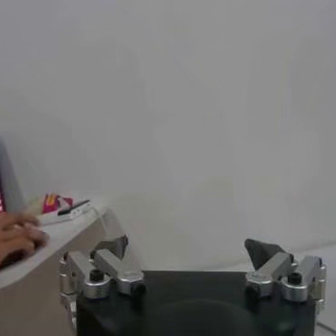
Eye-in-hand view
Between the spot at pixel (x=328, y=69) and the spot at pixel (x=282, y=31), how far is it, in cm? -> 11.7 cm
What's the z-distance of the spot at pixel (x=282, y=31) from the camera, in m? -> 0.579 m
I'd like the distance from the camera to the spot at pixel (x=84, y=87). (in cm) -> 67.0 cm
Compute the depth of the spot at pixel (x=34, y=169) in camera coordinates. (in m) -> 0.727 m
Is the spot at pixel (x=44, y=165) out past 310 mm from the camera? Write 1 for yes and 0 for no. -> 1
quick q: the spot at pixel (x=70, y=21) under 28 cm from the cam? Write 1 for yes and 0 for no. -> 0
